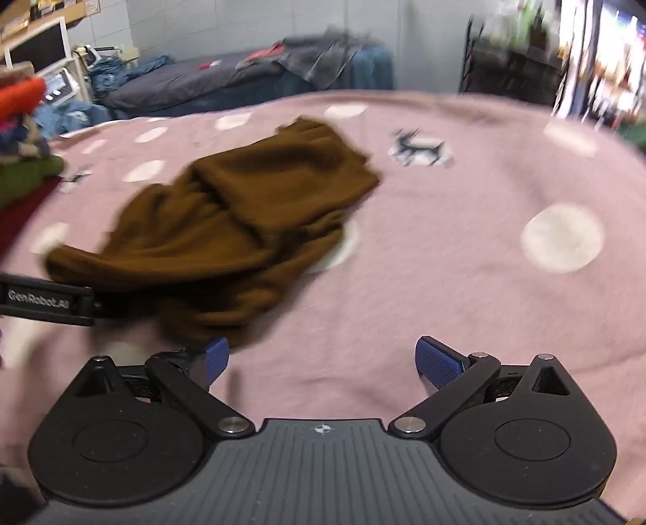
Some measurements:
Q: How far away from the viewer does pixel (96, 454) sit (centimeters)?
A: 3.7 centimeters.
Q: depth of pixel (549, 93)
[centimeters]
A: 63.6 centimeters.
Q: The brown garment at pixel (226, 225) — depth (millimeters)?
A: 204 millimeters.
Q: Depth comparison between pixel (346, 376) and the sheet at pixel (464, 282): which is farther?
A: The sheet at pixel (464, 282).
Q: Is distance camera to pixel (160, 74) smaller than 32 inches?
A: No.
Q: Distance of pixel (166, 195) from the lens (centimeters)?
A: 21.9 centimeters.
